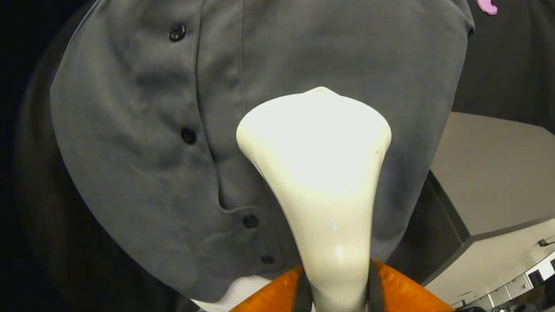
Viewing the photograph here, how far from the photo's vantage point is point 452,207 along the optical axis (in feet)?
0.54

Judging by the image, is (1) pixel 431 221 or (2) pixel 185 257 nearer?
(1) pixel 431 221

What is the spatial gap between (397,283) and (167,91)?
0.23 m

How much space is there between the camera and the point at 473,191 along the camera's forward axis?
0.565 feet

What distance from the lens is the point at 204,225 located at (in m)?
0.24

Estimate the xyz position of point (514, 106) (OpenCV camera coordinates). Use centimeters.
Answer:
(130.0, -39.6, 71.4)

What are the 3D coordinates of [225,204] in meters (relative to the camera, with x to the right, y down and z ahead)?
(-0.055, 0.055, 0.223)

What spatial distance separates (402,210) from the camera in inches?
8.12

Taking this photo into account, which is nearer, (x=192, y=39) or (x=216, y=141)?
(x=192, y=39)

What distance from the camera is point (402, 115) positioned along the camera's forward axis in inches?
6.43

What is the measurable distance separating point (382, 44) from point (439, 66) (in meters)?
0.05

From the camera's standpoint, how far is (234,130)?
0.631 ft

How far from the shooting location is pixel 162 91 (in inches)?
6.90

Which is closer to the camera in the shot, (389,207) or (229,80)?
(229,80)

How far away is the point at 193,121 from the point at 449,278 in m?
0.38

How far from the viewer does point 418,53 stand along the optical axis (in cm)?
14.0

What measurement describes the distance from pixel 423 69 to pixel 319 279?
0.19 meters

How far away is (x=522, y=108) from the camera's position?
69.5 centimetres

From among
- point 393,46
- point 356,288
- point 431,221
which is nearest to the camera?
point 356,288

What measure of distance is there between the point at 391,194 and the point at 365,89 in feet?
0.40

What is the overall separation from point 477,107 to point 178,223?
132.4 cm

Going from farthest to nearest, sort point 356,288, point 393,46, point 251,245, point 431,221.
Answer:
point 251,245 → point 431,221 → point 393,46 → point 356,288

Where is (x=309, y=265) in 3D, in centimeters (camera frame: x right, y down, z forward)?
(1.5, 7.0, 11.1)
